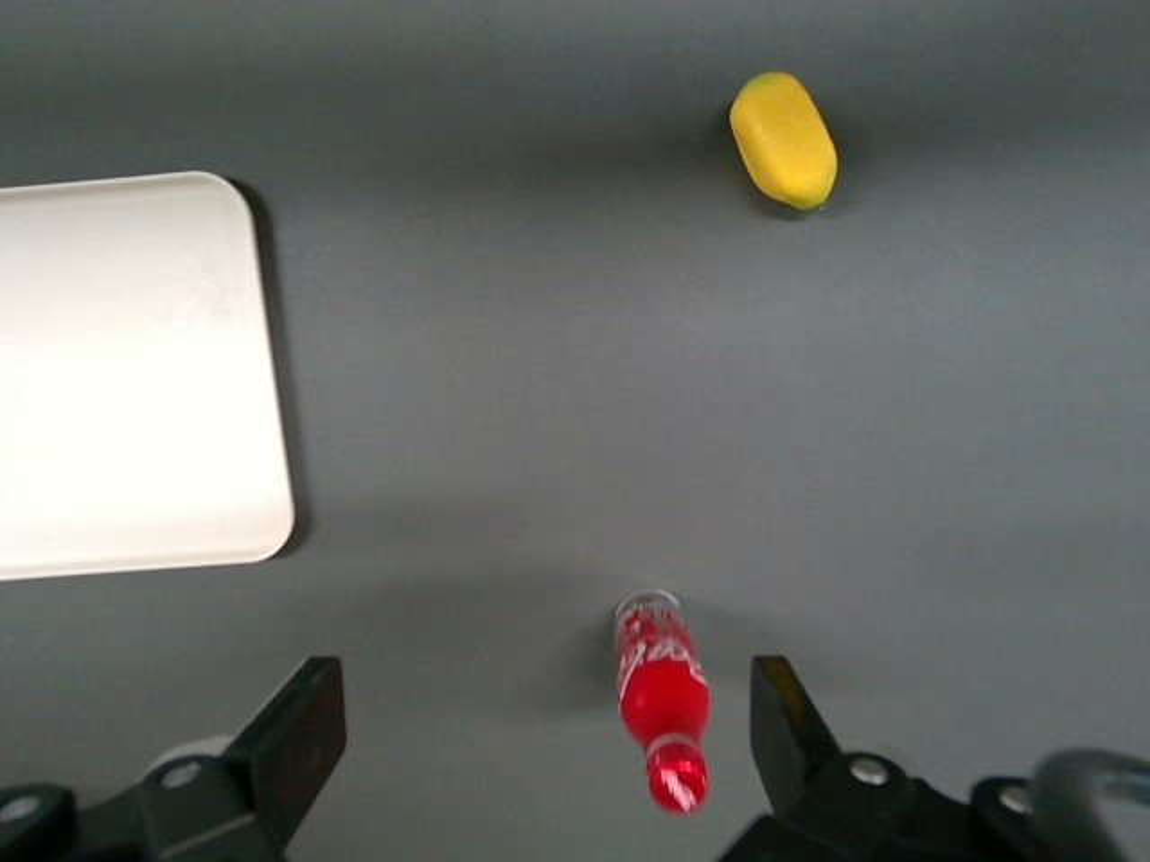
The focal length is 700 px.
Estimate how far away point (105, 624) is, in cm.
50.6
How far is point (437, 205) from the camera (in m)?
0.46
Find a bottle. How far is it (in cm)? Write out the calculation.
Location: (665, 699)
Edges: (619, 703), (709, 700)
Size in the image = sqrt((709 - 619)^2 + (703 - 700)^2) = 90 px
True size ≈ 4.8 cm
Distance from the camera = focal length * true size / size in the image = 700 * 4.8 / 90 = 37.3 cm
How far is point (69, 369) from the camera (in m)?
0.48
